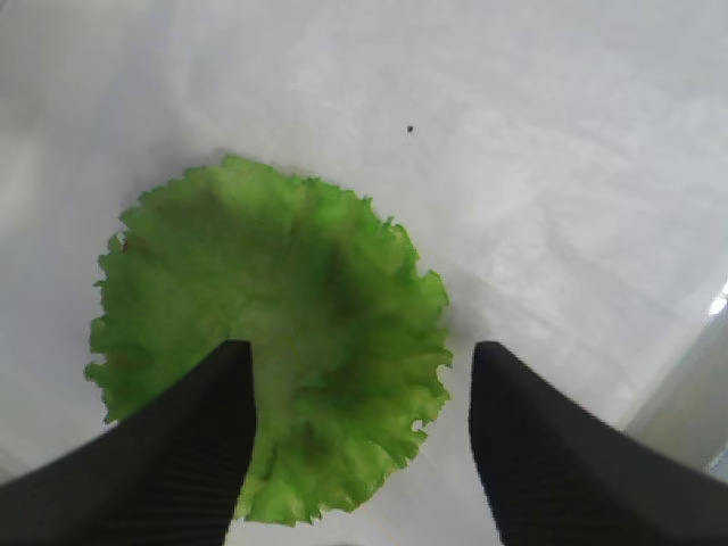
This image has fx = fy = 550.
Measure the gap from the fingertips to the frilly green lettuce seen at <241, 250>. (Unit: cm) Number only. 7.0
